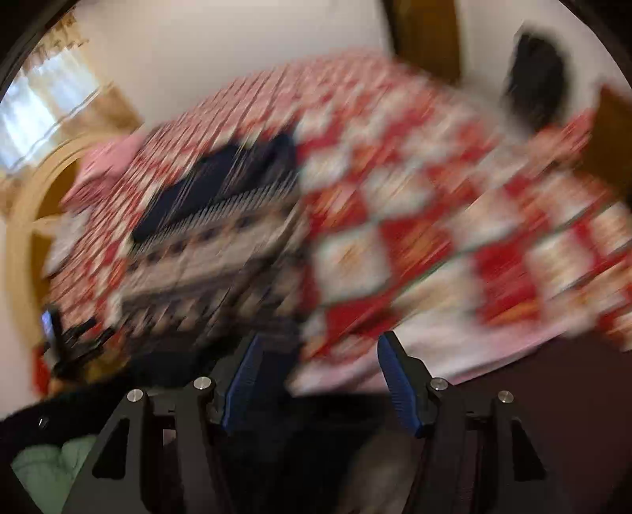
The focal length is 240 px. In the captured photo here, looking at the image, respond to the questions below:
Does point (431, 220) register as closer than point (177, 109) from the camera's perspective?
Yes

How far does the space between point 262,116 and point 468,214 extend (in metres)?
0.682

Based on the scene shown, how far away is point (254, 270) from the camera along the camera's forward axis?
341mm

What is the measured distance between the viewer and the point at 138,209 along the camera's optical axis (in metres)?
0.605

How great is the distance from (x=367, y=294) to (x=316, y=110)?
55.7 cm

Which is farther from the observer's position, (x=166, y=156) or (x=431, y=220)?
(x=166, y=156)

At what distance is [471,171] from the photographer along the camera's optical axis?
315 mm

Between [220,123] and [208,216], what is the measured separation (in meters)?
0.605

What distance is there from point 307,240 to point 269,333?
0.447ft

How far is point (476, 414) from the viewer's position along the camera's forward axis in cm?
5.9

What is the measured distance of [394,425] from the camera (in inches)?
7.89

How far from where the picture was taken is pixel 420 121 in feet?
1.363

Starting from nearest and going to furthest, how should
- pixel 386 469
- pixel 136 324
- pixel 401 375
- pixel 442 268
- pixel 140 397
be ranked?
1. pixel 140 397
2. pixel 401 375
3. pixel 386 469
4. pixel 442 268
5. pixel 136 324

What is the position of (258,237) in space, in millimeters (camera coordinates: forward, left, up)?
(359, 90, 52)

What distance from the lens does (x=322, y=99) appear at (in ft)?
1.977

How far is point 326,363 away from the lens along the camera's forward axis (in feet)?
0.891

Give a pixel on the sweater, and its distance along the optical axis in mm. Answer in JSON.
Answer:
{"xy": [205, 253], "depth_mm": 379}

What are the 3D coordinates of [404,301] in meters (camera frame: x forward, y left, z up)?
(0.256, -0.095, -0.033)
